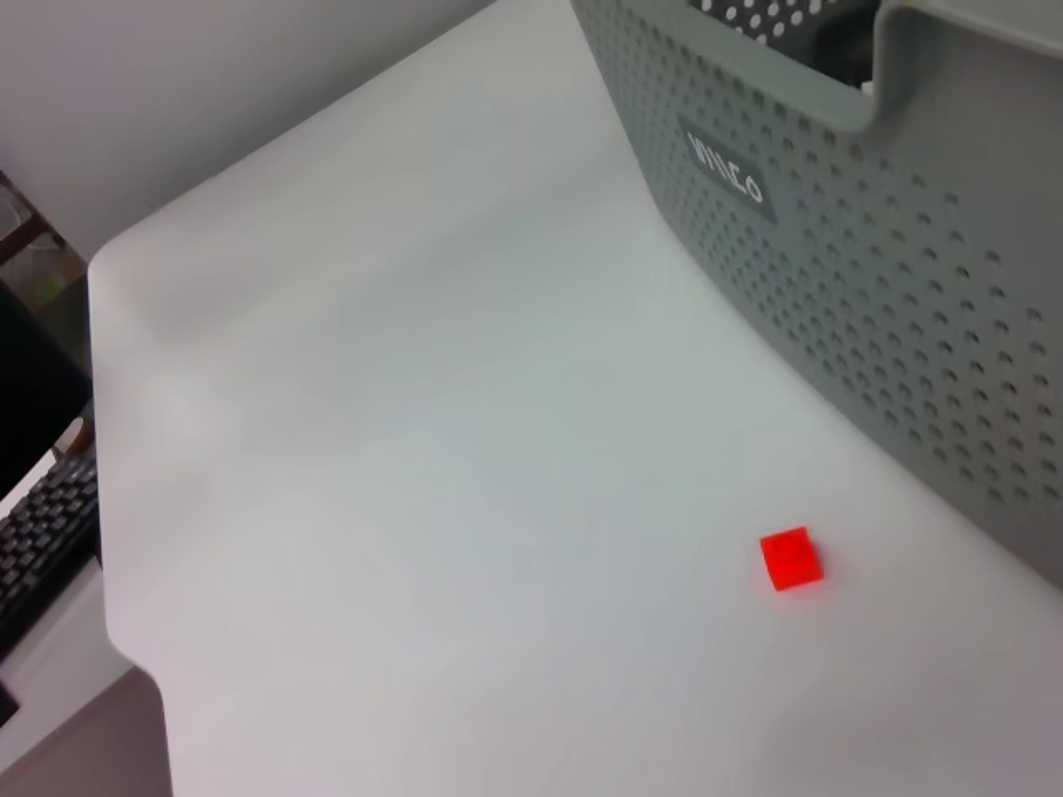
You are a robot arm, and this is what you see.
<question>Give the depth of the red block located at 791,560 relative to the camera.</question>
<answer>32.3 cm.</answer>
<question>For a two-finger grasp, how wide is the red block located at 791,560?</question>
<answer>1.6 cm.</answer>
